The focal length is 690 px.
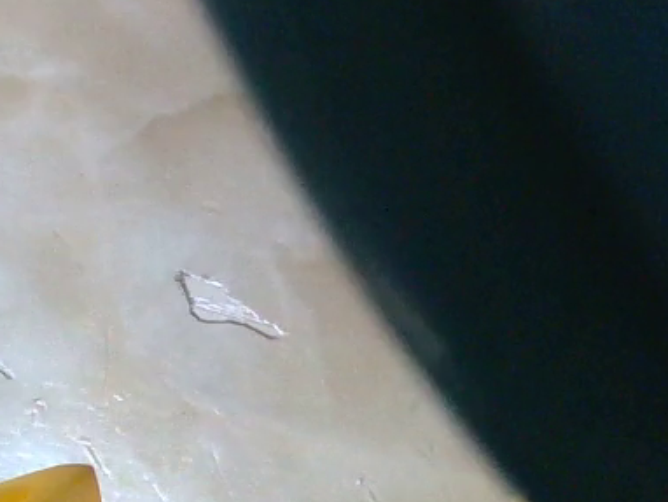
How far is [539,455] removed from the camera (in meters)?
0.090

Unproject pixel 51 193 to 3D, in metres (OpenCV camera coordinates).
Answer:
(-0.043, -0.009, 0.103)

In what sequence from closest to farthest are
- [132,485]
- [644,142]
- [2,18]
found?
[644,142] < [2,18] < [132,485]

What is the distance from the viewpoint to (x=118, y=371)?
110mm

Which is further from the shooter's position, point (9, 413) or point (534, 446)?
point (9, 413)

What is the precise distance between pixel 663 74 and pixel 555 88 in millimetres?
11

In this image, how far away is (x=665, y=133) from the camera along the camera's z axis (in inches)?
2.87

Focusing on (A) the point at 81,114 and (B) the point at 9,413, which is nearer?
(A) the point at 81,114

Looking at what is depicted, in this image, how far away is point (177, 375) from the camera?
10.6 centimetres

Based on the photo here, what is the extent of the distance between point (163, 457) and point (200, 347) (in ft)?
0.077

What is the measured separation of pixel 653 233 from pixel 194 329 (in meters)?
0.063

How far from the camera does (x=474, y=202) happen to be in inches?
3.24

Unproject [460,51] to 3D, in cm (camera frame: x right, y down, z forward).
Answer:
(1.4, -2.2, 7.7)

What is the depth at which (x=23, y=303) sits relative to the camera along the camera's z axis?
113 millimetres

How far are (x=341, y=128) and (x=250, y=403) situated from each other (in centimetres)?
4.4

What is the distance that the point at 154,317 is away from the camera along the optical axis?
104mm

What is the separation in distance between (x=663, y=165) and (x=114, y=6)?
0.229ft

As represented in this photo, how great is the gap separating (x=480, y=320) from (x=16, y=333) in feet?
0.257

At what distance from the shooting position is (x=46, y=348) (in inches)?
4.51

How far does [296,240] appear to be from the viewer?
0.092 metres

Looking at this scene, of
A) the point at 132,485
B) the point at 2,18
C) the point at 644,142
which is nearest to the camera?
the point at 644,142

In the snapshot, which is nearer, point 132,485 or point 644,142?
point 644,142

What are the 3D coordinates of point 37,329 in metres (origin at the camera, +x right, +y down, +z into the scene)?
(-0.050, 0.013, 0.114)
